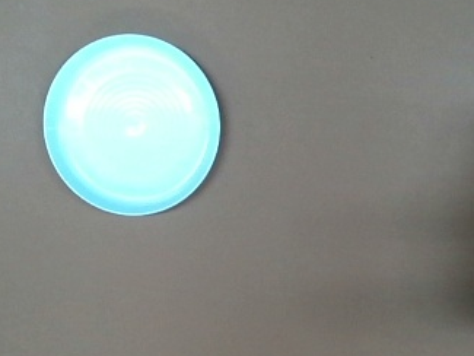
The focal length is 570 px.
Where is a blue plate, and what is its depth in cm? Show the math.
Position in the image: (130, 104)
Edges: (131, 35), (131, 215)
Size in pixels = 215 - 35 = 180 px
True size: about 18.4 cm
Distance = focal length * true size / size in pixels = 570 * 18.4 / 180 = 58.3 cm
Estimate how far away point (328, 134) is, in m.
0.597
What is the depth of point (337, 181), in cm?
60.5
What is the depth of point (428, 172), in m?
0.601
